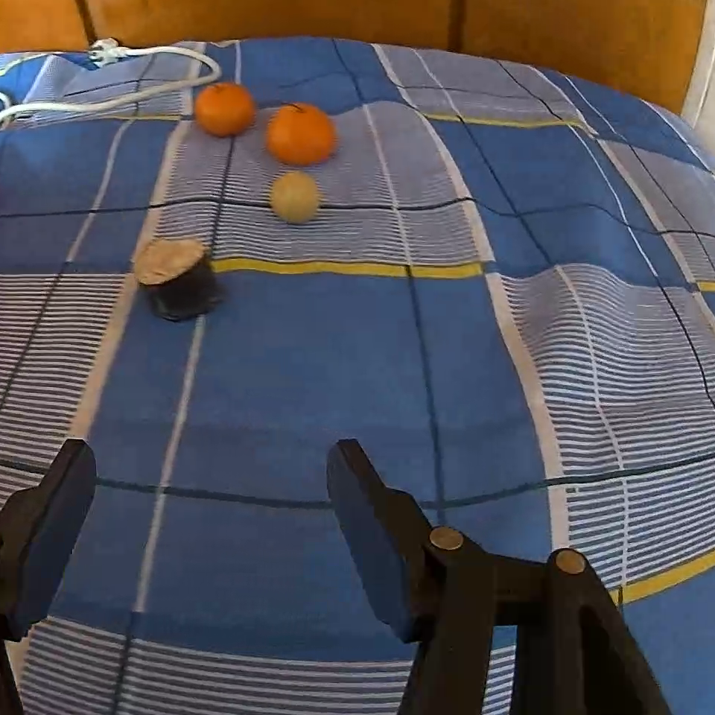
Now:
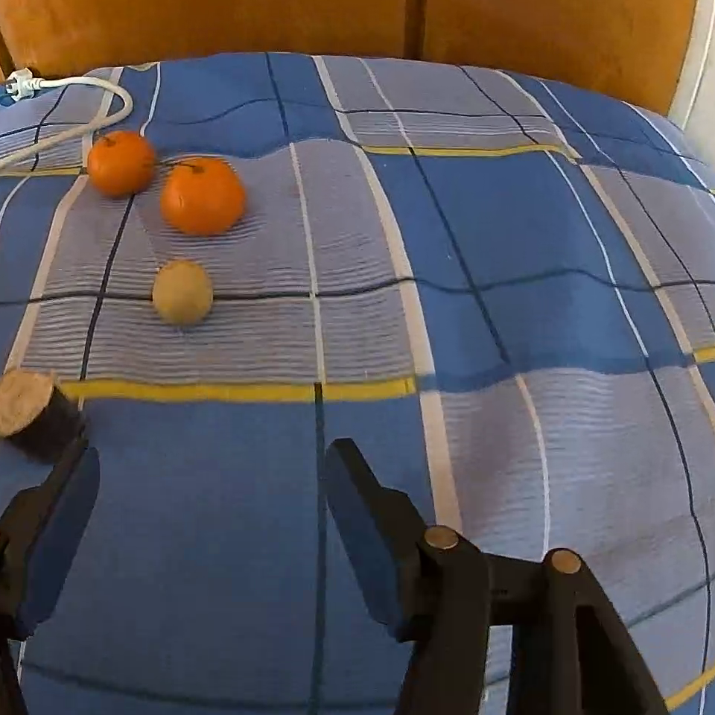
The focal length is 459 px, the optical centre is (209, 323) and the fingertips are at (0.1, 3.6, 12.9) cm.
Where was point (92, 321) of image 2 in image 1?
[215, 218]
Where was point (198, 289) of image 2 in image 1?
[309, 195]
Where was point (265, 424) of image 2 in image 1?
[370, 289]
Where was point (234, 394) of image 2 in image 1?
[343, 268]
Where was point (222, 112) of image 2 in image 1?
[301, 80]
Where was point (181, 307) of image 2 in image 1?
[296, 208]
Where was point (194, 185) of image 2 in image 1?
[298, 122]
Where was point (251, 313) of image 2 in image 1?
[348, 218]
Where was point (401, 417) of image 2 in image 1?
[472, 290]
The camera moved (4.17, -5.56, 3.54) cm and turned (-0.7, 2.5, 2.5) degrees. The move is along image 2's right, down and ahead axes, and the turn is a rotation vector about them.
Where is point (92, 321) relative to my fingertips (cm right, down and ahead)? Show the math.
In image 1: (215, 218)
Lens distortion: small
Without the rotation = (215, 218) rotated by (0.7, -2.5, -2.5) degrees = (190, 212)
Parallax in y = 212 - 321 = -109 px
Pixels from centre = 212 - 323 = -111 px
Depth = (focal length * move down - pixels from centre * move ahead) / parallax = (459 * (-5.56) - (-111) * 3.54) / (-109) = (-2552.04 - (-392.94)) / (-109) = -2159.1 / (-109) = 19.8 cm
Right of the camera = (x - centre x) * depth / focal length = (92 - 209) * 19.8 / 459 = -5.0 cm
Down from the camera = (y - centre y) * depth / focal length = (321 - 323) * 19.8 / 459 = -0.1 cm
Offset = (right, down, depth) - fingertips = (-5.0, -0.1, 19.8) - (0.1, 3.6, 12.9) = (-5.1, -3.7, 6.9) cm
Is that point where the fingertips would close? no
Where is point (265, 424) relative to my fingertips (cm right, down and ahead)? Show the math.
In image 1: (370, 289)
Lens distortion: small
Without the rotation = (370, 289) rotated by (0.7, -2.5, -2.5) degrees = (346, 277)
Parallax in y = 277 - 424 = -147 px
Pixels from centre = 277 - 323 = -46 px
Depth = (focal length * move down - pixels from centre * move ahead) / parallax = (459 * (-5.56) - (-46) * 3.54) / (-147) = (-2552.04 - (-162.84)) / (-147) = -2389.2 / (-147) = 16.3 cm
Right of the camera = (x - centre x) * depth / focal length = (265 - 209) * 16.3 / 459 = 2.0 cm
Down from the camera = (y - centre y) * depth / focal length = (424 - 323) * 16.3 / 459 = 3.6 cm
Offset = (right, down, depth) - fingertips = (2.0, 3.6, 16.3) - (0.1, 3.6, 12.9) = (1.9, 0.0, 3.4) cm
Is that point where the fingertips would close? no
